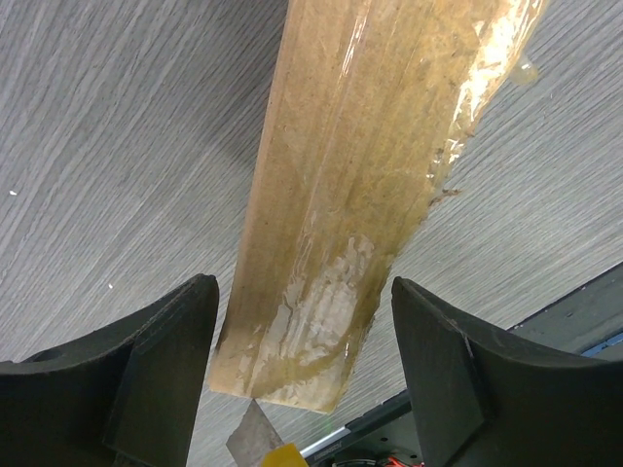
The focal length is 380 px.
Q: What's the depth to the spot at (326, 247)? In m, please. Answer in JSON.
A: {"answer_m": 0.13}
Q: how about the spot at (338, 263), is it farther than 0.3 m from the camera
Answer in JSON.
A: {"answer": false}
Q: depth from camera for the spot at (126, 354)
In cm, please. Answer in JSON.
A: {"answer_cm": 8}
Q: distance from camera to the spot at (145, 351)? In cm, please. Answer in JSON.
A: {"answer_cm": 9}
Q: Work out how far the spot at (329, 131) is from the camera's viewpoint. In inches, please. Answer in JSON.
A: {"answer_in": 4}
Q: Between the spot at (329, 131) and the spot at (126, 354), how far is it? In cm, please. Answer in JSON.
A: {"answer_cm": 8}
